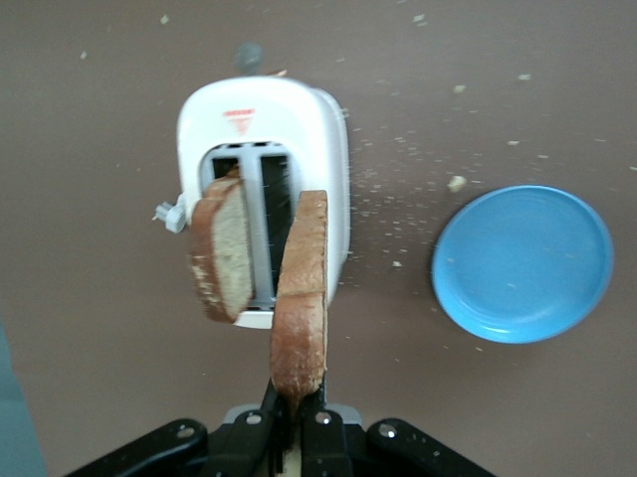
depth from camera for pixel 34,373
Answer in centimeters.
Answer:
61.6 cm
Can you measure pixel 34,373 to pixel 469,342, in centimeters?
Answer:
67.2 cm
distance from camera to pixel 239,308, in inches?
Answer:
12.4 in
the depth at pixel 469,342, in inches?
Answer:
20.1 in
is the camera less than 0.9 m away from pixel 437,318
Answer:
Yep
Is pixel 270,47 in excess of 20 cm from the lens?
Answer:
Yep
